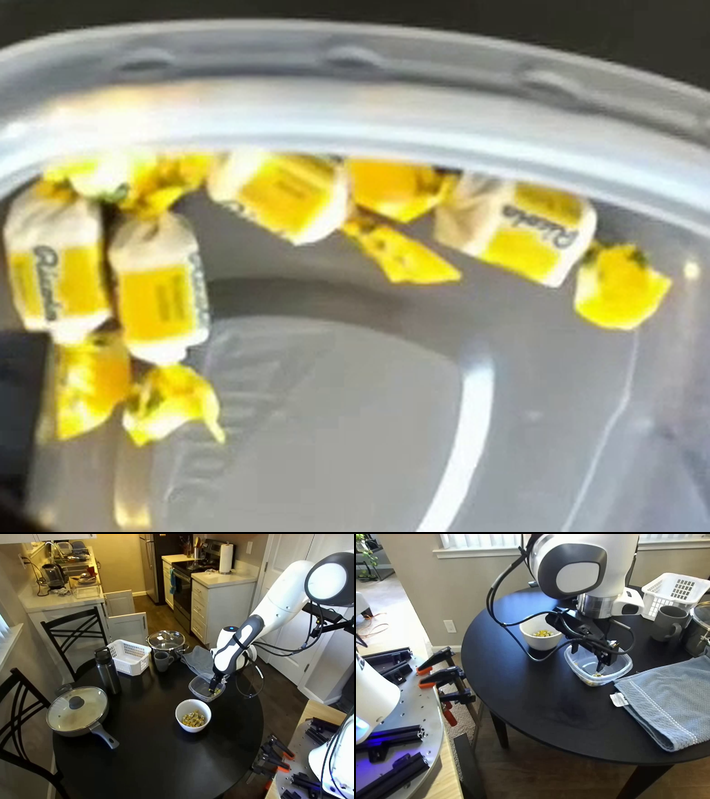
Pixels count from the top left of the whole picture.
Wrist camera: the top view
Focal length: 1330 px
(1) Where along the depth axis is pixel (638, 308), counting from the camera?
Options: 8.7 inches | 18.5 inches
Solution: 8.7 inches
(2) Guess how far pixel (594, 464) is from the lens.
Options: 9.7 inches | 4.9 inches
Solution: 9.7 inches
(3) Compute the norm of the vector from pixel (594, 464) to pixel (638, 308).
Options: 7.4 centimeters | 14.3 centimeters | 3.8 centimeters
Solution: 3.8 centimeters
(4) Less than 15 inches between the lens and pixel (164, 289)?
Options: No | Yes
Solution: Yes
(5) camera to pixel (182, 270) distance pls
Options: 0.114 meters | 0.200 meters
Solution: 0.200 meters
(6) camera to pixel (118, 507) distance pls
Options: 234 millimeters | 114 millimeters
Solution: 234 millimeters
